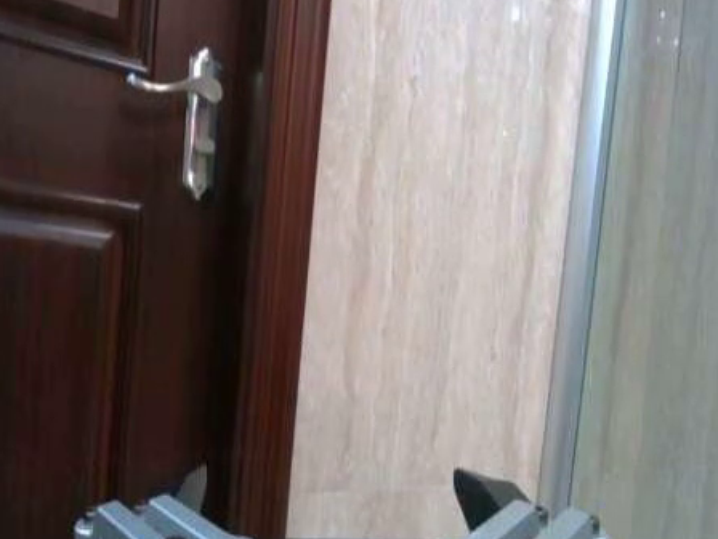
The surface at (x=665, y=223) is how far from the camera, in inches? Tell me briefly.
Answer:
From the viewpoint of this photo, the surface at (x=665, y=223) is 42.0 inches away.
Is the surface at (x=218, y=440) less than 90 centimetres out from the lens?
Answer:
yes
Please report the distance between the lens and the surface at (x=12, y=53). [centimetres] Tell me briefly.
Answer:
The distance between the lens and the surface at (x=12, y=53) is 56.8 centimetres.
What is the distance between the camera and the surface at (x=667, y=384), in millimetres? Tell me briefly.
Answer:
Relative to the camera, the surface at (x=667, y=384) sits at a depth of 1080 millimetres.
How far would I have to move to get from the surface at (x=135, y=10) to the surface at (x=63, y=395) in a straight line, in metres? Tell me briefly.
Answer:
The real-world distance between the surface at (x=135, y=10) and the surface at (x=63, y=395) is approximately 0.371 metres.
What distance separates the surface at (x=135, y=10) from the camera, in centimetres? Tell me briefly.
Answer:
The surface at (x=135, y=10) lies at roughly 64.2 centimetres from the camera.
